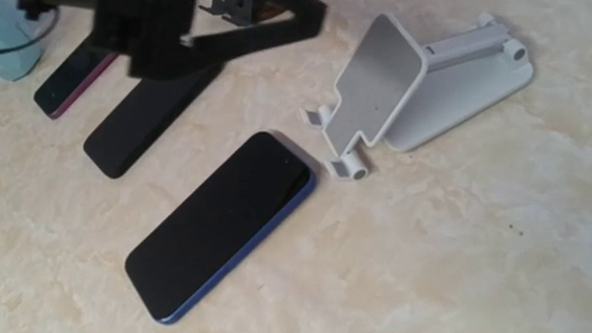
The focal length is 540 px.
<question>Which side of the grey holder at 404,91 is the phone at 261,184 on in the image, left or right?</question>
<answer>Left.</answer>
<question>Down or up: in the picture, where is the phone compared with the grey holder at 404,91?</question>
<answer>Down.</answer>
